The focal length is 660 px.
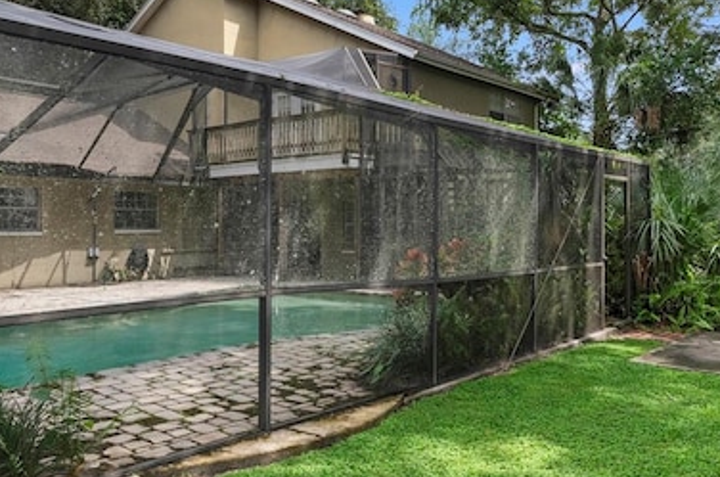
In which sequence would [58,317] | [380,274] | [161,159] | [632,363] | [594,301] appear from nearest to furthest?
1. [58,317]
2. [161,159]
3. [380,274]
4. [632,363]
5. [594,301]

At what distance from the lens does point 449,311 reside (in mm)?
5249

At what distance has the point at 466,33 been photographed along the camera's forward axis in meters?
19.4

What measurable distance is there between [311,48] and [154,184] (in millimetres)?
11767

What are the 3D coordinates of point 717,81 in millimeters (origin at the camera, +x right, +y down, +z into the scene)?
(8106, -3561, 14477)

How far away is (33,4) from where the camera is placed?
55.7ft

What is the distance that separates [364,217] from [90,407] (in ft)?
6.93

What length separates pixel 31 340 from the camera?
3.18 meters

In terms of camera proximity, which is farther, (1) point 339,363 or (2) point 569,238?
(2) point 569,238

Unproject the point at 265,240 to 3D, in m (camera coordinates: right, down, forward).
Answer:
(-0.53, 0.01, 3.81)

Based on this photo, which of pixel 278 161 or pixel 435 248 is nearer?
pixel 278 161

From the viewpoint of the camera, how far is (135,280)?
3.44 metres

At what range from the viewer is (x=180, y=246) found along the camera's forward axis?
3.66 metres

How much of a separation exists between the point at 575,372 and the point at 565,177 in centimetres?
202

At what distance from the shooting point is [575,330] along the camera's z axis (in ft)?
22.7

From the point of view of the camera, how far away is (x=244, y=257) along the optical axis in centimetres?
380

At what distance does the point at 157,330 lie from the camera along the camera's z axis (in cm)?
440

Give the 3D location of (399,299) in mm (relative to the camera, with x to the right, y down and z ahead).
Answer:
(296, 448, 4948)

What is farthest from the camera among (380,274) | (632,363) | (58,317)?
(632,363)

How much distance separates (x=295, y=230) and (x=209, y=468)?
54.7 inches

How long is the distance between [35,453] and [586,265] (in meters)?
5.56

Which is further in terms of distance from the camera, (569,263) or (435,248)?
(569,263)

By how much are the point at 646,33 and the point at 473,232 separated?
45.6 ft
